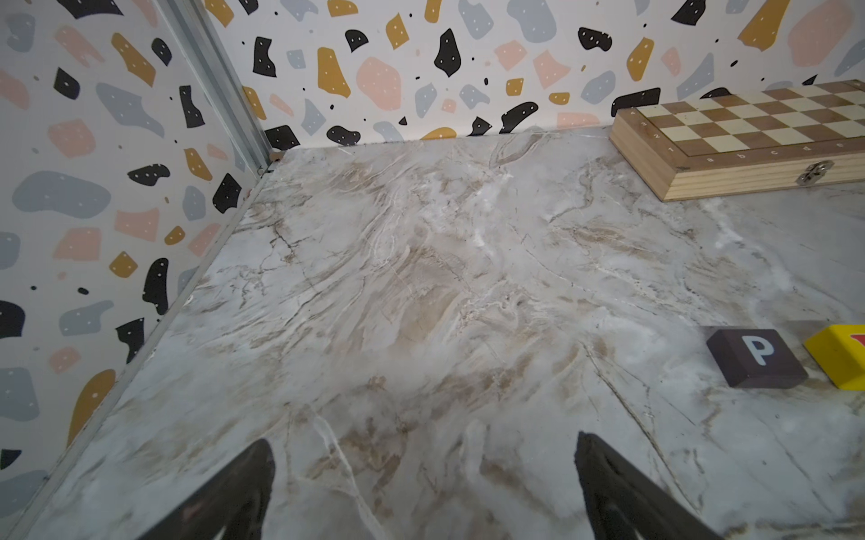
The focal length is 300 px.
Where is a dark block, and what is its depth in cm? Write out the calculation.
Location: (755, 358)
Opposite edges: (757, 329), (757, 387)
Size in the image = 387 - 329 = 58 px
Real size ≈ 3.3 cm
Depth = focal length * real size / size in the image = 300 * 3.3 / 58 = 17.1 cm
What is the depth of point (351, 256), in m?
0.277
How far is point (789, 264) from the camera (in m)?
0.224
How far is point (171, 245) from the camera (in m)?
0.334
